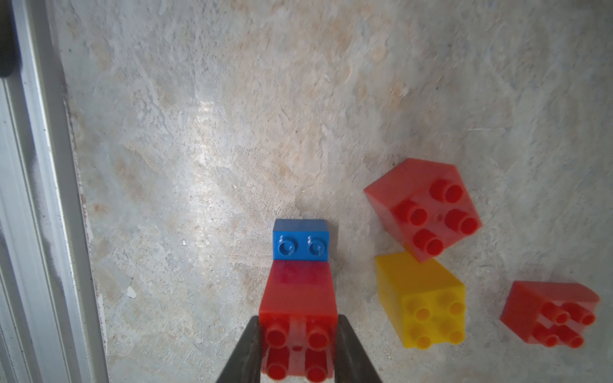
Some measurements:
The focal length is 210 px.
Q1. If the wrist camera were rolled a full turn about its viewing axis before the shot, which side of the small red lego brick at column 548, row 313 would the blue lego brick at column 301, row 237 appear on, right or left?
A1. left

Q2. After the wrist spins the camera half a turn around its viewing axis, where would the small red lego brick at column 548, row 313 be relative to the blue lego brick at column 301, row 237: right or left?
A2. left

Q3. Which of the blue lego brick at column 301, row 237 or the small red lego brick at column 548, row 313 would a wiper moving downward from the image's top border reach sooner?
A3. the blue lego brick

